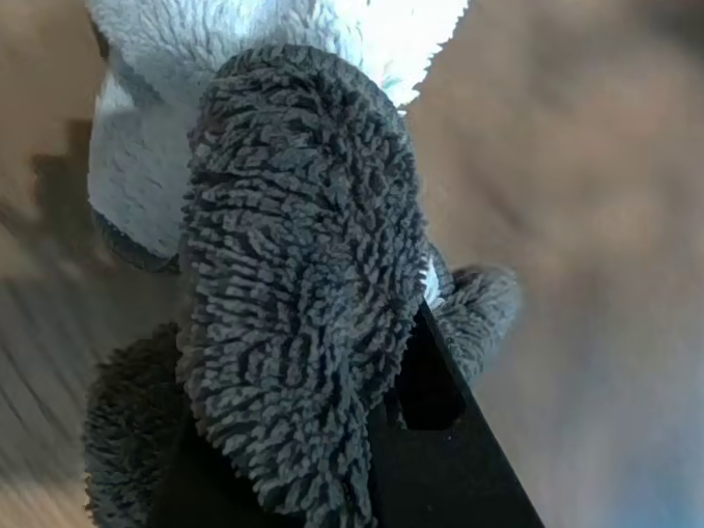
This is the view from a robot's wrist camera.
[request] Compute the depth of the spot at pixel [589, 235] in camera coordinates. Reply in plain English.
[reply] Its depth is about 35.6 centimetres.
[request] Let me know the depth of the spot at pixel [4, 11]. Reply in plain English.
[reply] Depth: 19.1 centimetres.
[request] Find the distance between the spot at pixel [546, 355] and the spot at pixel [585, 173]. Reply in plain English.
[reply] Approximately 9.0 centimetres.
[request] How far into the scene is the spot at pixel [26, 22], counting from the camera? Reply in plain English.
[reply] 19.5 centimetres or so.
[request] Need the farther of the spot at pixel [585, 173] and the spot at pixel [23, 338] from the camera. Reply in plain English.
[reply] I think the spot at pixel [585, 173].
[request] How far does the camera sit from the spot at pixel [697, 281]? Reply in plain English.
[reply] Maybe 34.8 centimetres.
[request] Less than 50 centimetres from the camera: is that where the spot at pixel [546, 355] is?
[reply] Yes
